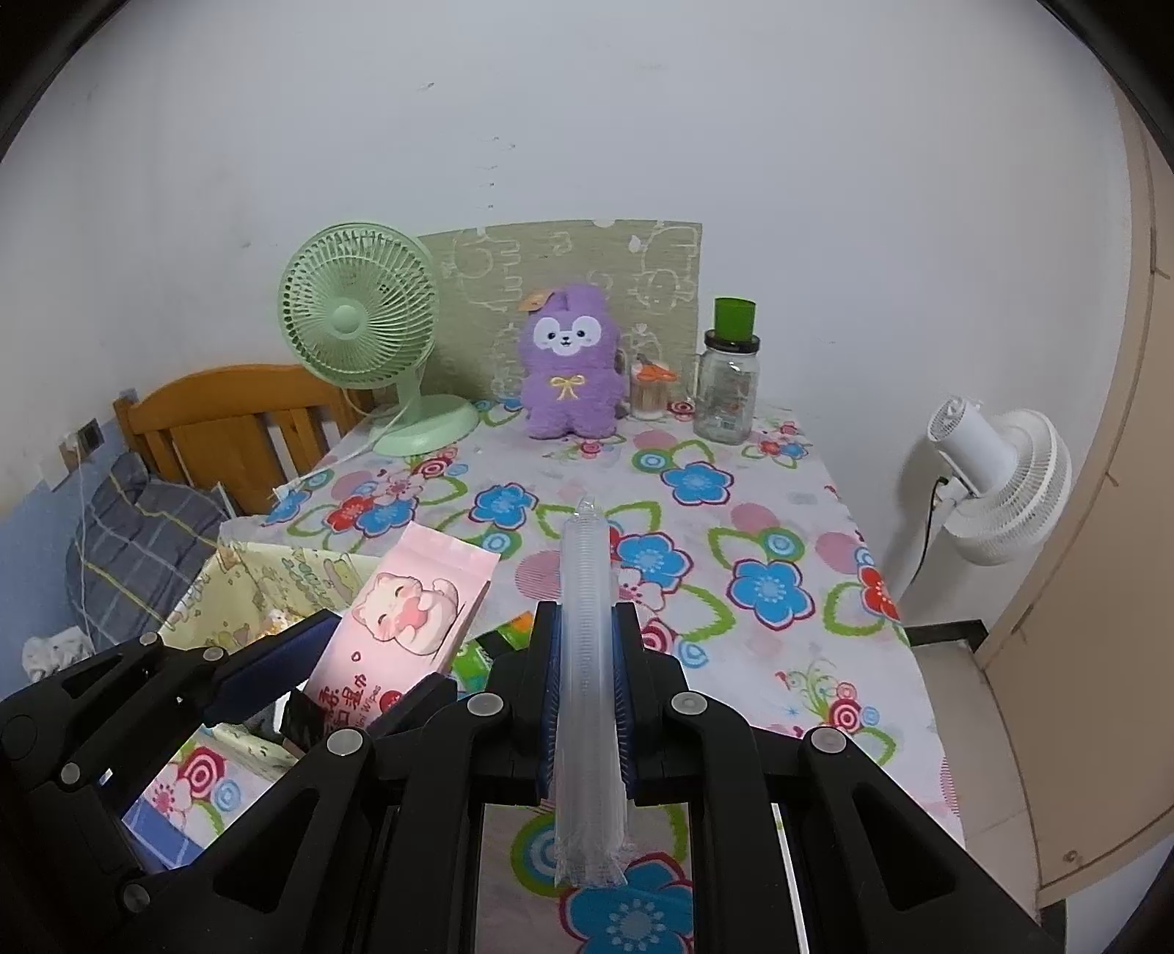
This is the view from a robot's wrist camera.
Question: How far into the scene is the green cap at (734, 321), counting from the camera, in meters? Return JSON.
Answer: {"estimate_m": 0.494}

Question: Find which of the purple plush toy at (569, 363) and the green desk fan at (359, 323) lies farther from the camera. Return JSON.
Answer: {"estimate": "purple plush toy"}

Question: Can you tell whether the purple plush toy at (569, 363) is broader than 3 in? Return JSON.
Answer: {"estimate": true}

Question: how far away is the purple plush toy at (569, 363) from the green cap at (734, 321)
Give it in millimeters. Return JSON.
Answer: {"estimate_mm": 216}

